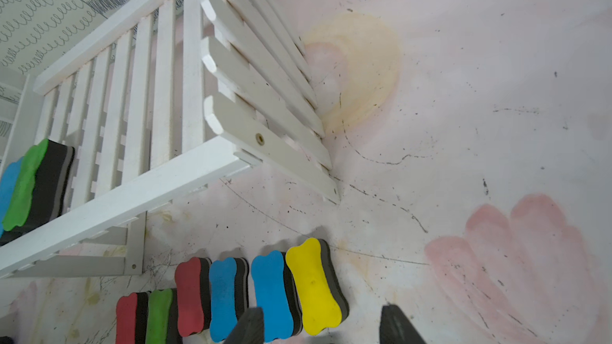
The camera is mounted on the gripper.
distance from the red eraser seen at column 193, row 270 to the blue eraser seen at column 274, row 288: 108 millimetres
the yellow eraser seen at column 308, row 257 measured width: 37 millimetres
the red eraser seen at column 193, row 270 depth (from camera): 292 millimetres
